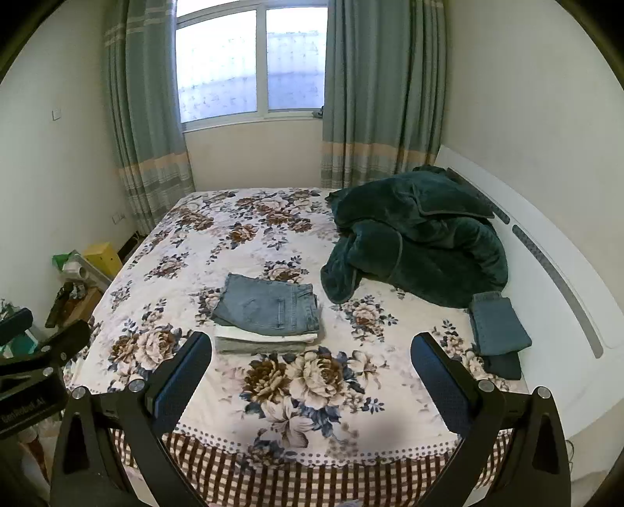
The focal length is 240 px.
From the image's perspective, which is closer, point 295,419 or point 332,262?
point 295,419

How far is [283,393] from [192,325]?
0.431 m

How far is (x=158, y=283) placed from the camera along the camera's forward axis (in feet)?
3.218

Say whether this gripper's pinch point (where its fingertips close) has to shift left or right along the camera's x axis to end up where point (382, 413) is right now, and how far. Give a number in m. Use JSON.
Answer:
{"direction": "right", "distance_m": 0.211}

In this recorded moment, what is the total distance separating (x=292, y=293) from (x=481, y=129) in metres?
1.423

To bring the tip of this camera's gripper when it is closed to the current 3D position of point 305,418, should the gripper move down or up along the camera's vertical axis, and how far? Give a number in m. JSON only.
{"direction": "down", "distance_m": 0.403}

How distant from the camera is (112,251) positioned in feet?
4.978

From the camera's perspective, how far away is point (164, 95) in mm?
1364

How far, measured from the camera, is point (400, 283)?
0.933 m

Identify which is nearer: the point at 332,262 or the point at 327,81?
the point at 332,262

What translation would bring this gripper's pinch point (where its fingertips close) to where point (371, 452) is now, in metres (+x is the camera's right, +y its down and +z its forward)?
(0.168, 0.478, 0.362)

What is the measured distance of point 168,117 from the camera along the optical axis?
151.0 cm

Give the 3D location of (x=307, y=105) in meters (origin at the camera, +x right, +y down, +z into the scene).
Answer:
(-0.021, -1.318, 1.691)

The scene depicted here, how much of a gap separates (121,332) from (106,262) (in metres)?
1.153

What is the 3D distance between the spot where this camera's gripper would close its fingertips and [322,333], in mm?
723

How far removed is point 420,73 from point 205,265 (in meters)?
1.908

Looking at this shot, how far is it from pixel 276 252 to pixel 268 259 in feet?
0.222

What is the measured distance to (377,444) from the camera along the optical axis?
0.507 metres

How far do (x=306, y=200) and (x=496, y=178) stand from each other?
47.25 inches

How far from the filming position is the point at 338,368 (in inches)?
28.18

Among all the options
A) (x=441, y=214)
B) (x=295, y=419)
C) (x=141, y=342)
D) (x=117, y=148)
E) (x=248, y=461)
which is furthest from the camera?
(x=117, y=148)

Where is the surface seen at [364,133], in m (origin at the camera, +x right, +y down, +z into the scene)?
(0.414, -0.975, 1.585)

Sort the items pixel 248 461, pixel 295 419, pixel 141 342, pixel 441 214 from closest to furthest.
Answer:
pixel 248 461
pixel 295 419
pixel 141 342
pixel 441 214

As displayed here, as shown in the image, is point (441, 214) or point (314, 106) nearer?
point (441, 214)

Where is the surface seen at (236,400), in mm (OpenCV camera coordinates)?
(-216, 407, 610)

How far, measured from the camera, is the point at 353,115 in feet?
4.915

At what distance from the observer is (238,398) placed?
24.23 inches
